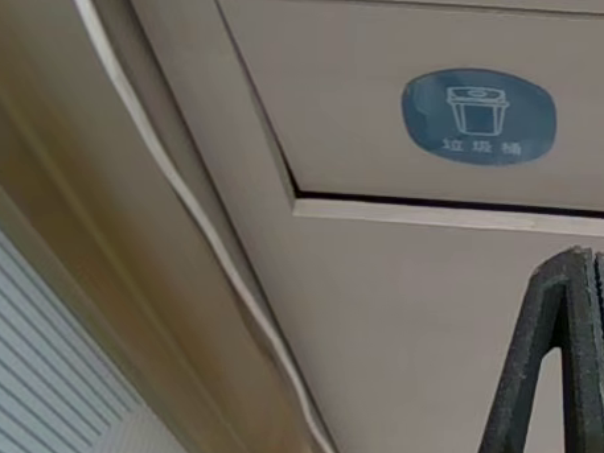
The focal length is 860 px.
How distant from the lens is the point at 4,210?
22.64 inches

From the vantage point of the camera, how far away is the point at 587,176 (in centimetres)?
59.4

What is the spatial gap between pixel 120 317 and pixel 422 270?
23.1 cm

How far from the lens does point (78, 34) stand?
50.8 cm

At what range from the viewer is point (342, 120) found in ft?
1.968

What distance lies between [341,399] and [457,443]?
16.3cm

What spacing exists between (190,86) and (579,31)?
24.5 centimetres

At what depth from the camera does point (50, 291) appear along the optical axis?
0.638m

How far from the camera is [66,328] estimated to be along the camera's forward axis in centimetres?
65.9

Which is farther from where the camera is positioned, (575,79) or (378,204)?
(378,204)

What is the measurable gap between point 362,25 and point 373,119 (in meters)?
0.087

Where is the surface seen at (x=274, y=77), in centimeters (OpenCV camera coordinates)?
(-1.4, -9.2, 57.2)

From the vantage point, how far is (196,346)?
0.787m

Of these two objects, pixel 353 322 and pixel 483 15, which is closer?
pixel 483 15

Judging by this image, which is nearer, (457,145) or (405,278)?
(457,145)

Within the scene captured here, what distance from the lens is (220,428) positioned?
89.0 cm

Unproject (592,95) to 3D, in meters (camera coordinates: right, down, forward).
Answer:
(0.176, -0.082, 0.520)
